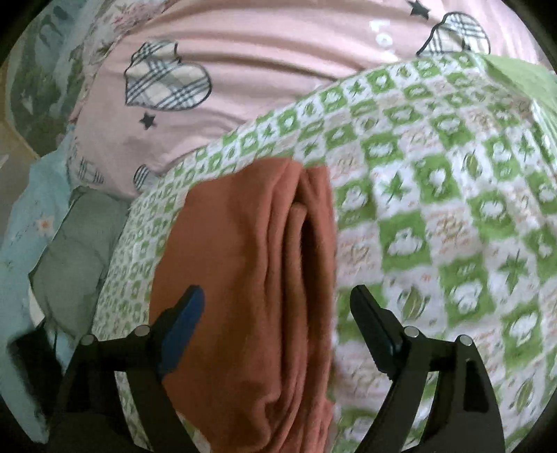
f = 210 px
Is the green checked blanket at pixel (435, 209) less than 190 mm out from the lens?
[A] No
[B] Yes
[B] Yes

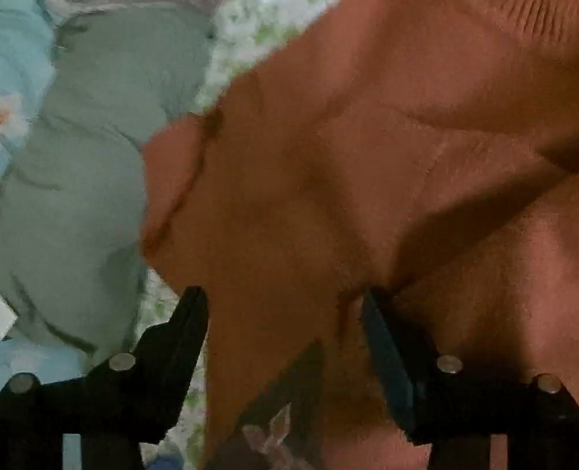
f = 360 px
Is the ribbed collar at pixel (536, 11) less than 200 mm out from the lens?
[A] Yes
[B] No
[A] Yes

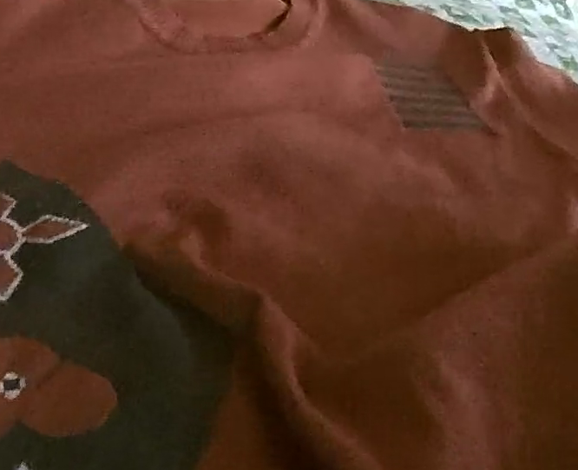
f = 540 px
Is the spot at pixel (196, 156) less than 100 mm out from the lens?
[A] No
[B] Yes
[A] No

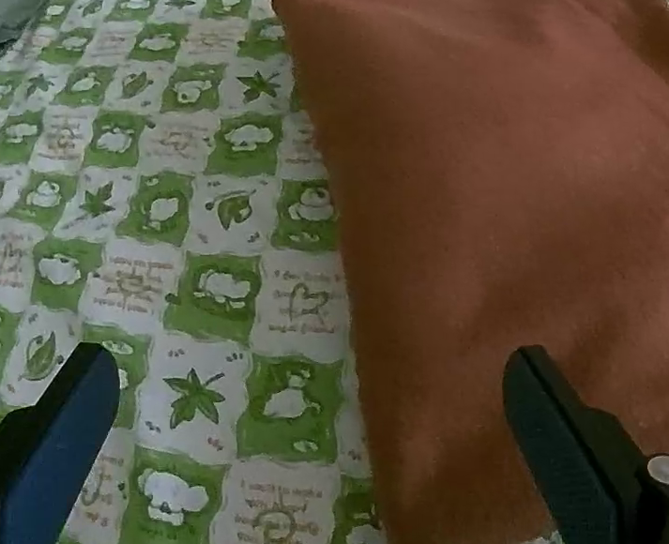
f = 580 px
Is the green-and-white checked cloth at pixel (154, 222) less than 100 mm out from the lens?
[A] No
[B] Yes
[A] No

